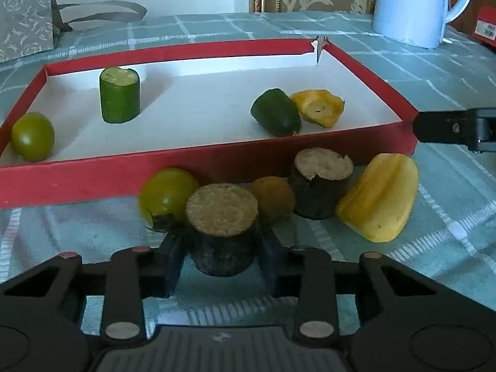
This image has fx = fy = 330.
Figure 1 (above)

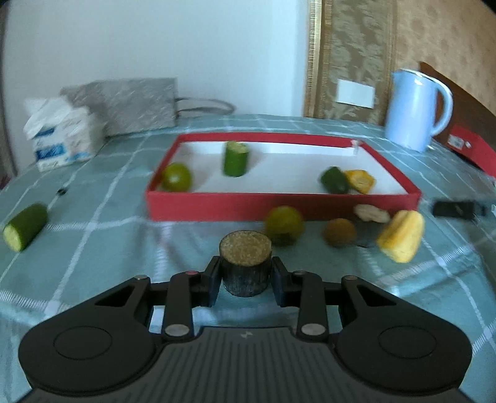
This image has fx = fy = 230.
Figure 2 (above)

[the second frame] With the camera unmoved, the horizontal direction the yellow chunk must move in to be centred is left.
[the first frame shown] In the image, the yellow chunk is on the right.
